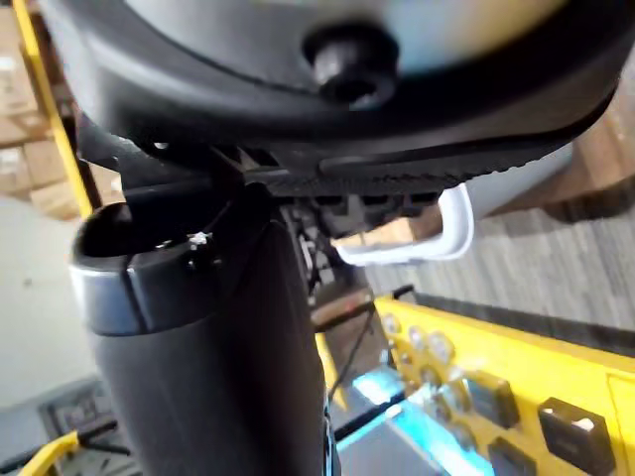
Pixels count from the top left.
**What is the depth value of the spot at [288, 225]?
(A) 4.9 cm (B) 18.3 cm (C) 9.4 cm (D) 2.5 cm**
C

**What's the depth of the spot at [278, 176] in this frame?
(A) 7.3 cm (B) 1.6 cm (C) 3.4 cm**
A

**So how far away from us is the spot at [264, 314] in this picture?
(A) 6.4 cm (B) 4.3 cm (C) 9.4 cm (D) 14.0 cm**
A

